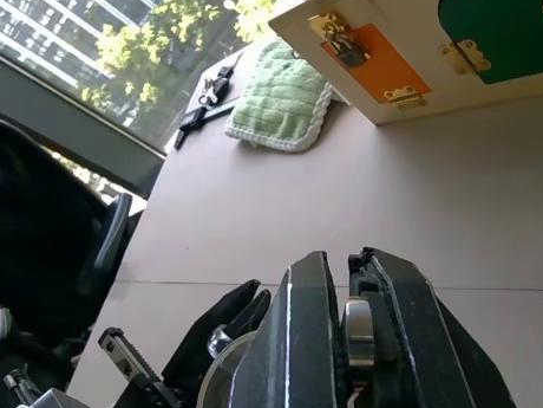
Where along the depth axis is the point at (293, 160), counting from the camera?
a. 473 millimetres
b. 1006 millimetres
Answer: a. 473 millimetres
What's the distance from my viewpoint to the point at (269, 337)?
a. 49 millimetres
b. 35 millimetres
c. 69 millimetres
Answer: c. 69 millimetres
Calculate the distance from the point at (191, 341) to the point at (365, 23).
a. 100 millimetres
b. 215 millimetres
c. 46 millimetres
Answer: b. 215 millimetres
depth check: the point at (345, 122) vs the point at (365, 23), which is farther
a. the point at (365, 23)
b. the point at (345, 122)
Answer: b. the point at (345, 122)
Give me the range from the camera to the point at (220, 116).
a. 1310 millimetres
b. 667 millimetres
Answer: b. 667 millimetres
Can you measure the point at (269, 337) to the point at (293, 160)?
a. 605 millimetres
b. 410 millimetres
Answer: b. 410 millimetres
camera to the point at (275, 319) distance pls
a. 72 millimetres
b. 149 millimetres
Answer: a. 72 millimetres
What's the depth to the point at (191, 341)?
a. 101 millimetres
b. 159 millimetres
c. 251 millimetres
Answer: c. 251 millimetres
